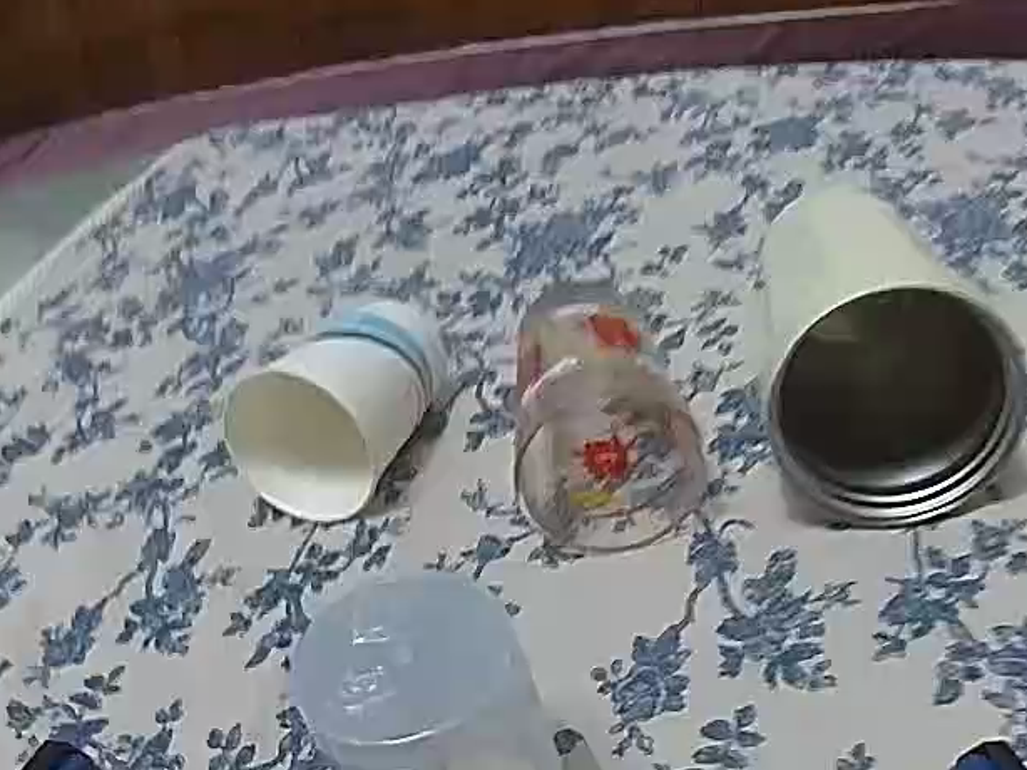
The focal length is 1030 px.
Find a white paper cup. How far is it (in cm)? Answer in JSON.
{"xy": [321, 424], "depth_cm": 39.2}
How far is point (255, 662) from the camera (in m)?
0.355
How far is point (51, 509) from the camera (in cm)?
46.2
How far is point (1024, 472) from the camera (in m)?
0.352
